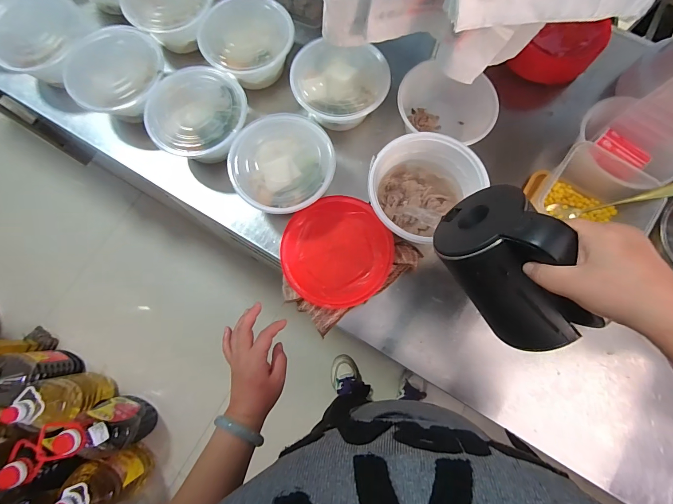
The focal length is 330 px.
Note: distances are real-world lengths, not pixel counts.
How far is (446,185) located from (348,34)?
0.926 feet

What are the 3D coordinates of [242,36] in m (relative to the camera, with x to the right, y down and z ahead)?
(-0.178, -0.408, 0.620)

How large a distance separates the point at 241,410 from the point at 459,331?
1.168ft

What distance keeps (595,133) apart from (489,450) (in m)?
0.61

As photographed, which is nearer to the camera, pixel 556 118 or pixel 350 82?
pixel 350 82

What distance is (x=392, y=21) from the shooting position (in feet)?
1.50

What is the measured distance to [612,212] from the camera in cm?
55.2

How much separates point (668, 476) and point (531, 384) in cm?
22.5

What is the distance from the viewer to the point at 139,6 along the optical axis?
607 mm

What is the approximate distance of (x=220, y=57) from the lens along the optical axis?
594 mm

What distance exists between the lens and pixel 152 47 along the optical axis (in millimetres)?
586

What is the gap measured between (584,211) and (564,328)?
12.31 inches

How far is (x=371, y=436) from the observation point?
0.900 feet

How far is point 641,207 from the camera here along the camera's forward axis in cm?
51.1

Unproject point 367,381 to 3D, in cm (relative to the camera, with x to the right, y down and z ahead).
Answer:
(12.5, 52.3, 131.8)

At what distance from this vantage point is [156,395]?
154.5 centimetres

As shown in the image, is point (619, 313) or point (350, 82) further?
point (350, 82)

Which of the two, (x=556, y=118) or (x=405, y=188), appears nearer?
(x=405, y=188)

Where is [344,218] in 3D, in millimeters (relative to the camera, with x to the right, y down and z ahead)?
(14, -57, 551)

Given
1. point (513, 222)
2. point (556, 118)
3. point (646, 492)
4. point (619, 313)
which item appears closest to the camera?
point (619, 313)

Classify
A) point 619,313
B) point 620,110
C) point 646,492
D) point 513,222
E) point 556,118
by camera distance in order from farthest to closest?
1. point 556,118
2. point 620,110
3. point 646,492
4. point 513,222
5. point 619,313

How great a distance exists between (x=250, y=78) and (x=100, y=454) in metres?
1.27

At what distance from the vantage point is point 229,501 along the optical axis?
22.5cm
